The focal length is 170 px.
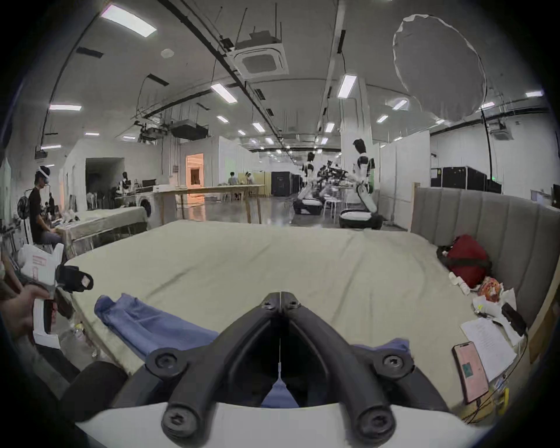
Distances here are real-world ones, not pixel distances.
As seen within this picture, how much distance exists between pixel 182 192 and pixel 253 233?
1.715 meters

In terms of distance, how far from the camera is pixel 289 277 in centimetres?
52.4

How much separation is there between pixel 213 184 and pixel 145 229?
222.82 inches

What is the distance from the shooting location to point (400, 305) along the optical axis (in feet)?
1.117

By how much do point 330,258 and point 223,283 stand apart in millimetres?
429

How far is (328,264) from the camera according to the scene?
61.2 centimetres

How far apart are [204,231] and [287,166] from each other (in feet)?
24.636

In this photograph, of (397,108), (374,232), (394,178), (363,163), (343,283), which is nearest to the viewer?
(343,283)

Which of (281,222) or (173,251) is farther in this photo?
(281,222)

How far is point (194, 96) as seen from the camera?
12.053 feet

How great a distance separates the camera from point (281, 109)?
7277mm

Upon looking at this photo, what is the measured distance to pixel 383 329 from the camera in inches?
10.90

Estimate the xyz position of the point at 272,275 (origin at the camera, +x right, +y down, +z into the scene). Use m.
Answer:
(-0.026, 0.171, 0.536)

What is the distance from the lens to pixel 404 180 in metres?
2.464

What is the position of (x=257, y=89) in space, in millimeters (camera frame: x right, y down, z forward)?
(-996, -5819, 5600)

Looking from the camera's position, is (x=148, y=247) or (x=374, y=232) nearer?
(x=148, y=247)

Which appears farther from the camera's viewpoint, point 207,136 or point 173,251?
point 207,136

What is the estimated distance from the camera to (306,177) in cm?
392.9

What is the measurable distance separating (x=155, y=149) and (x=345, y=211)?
28.218 ft

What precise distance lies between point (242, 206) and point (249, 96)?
3.778m

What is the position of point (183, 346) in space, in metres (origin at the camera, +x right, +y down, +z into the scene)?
(-0.191, 0.240, 0.230)

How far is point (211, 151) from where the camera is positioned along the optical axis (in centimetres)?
666.4

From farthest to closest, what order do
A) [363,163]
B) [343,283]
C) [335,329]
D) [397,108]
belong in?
[397,108]
[363,163]
[343,283]
[335,329]
